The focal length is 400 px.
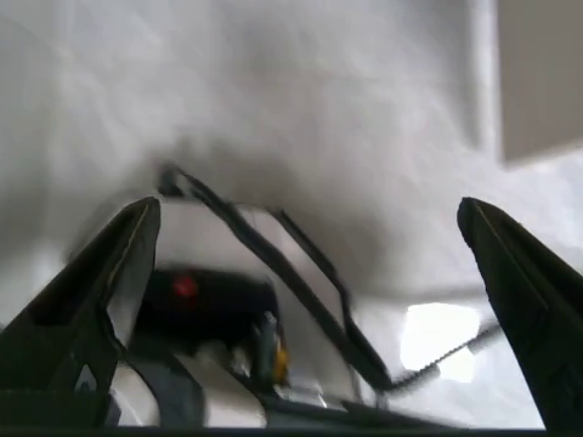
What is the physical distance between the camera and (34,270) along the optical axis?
88.3 centimetres

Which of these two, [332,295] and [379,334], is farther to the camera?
[379,334]

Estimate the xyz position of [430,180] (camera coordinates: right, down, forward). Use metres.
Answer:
(0.241, -0.067, 0.694)

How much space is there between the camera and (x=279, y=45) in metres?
0.747

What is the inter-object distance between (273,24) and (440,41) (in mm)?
302

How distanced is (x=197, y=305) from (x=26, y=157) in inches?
21.61

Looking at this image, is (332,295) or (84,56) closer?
(332,295)

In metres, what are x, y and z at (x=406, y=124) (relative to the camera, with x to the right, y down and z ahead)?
(0.201, -0.165, 0.701)

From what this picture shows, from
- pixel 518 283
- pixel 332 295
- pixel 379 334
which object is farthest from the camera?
pixel 379 334

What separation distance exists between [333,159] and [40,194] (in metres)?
0.638

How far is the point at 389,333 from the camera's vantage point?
71.4 cm

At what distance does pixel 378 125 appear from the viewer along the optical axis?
2.333ft

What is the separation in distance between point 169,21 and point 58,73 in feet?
0.892

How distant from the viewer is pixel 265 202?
766mm

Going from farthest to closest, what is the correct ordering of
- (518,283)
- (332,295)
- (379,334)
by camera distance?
(379,334)
(332,295)
(518,283)

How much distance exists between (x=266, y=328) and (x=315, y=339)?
0.227 ft

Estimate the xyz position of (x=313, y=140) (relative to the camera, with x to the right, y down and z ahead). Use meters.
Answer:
(0.042, -0.145, 0.738)

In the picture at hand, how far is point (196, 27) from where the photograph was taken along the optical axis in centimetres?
78.1

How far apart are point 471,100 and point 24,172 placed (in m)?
0.872

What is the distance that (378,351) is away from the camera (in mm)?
718

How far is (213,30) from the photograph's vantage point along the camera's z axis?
0.774m

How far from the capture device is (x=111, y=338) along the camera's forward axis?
0.283 feet
